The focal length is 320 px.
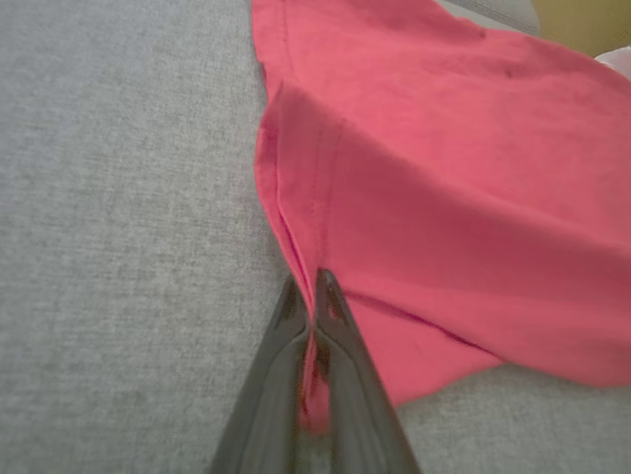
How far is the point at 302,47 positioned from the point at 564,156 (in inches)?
5.91

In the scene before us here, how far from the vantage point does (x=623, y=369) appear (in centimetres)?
11.9

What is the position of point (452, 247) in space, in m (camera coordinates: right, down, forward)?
(0.048, 0.004, 0.113)

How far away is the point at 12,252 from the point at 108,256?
0.92 inches

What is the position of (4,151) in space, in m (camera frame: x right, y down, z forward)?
(-0.093, -0.026, 0.092)

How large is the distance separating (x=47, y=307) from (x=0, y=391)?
0.021 meters

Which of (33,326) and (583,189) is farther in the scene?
(583,189)

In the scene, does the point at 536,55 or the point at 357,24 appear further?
the point at 536,55

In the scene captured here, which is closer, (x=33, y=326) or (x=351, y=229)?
(x=33, y=326)

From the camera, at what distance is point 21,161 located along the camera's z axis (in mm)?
92

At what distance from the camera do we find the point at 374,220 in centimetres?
10.8

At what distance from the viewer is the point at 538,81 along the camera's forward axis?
0.212 meters

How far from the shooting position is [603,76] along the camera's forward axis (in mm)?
239

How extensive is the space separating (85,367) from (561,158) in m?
0.224

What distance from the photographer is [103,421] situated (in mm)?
71

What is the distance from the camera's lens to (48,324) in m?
0.076

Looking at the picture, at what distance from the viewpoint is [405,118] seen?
149 mm

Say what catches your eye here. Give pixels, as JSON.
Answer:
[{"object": "red cloth garment", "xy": [482, 197]}]
